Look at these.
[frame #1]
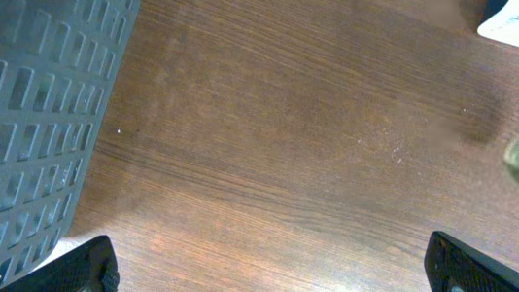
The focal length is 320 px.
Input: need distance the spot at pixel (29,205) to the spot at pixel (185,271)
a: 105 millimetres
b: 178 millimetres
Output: b
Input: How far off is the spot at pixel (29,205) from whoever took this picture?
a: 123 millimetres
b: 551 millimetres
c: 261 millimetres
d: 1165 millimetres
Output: c
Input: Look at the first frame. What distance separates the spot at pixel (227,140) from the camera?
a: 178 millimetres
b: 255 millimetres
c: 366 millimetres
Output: c
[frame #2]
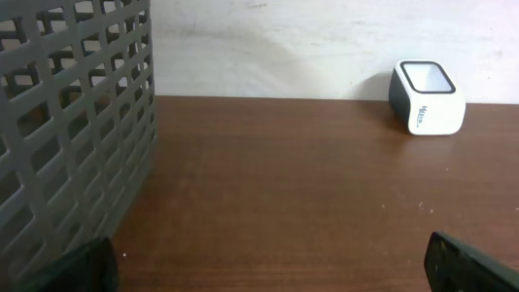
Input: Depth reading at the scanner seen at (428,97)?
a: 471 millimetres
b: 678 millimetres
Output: a
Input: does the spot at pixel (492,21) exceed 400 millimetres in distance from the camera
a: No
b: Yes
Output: b
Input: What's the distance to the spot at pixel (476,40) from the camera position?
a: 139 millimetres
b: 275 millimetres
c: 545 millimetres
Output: c
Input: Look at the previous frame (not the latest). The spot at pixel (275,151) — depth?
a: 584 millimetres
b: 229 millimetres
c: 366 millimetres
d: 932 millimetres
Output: c
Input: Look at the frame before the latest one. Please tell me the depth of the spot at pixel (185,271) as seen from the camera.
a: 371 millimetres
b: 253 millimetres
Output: a
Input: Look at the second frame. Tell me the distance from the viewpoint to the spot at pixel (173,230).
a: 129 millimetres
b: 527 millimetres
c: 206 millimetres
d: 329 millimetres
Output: d
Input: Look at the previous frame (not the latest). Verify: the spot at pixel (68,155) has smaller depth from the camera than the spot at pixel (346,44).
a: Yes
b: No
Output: a
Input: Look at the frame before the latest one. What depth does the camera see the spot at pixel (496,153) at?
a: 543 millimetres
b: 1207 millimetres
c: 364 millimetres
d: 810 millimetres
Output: c
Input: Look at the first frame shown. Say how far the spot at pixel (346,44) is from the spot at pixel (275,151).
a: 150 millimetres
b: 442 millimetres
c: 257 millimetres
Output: a
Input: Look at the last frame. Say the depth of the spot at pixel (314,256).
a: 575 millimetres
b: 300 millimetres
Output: b
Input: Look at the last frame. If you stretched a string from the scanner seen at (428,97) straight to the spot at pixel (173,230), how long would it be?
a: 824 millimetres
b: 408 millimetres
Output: b
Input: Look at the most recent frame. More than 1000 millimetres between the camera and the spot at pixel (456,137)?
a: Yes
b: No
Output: b
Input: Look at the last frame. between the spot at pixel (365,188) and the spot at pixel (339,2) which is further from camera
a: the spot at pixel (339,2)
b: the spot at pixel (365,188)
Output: a
